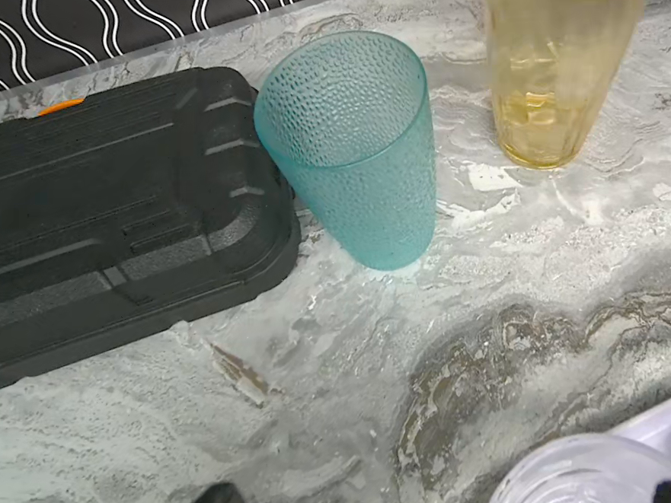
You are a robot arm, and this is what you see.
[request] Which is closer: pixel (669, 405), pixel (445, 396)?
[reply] Pixel (669, 405).
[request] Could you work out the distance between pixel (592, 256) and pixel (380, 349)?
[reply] 134 millimetres.
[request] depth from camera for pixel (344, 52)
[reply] 255 millimetres.
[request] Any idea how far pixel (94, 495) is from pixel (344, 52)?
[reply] 250 millimetres.
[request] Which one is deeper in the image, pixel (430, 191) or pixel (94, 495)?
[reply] Pixel (94, 495).
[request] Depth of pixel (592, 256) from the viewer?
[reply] 275 millimetres.
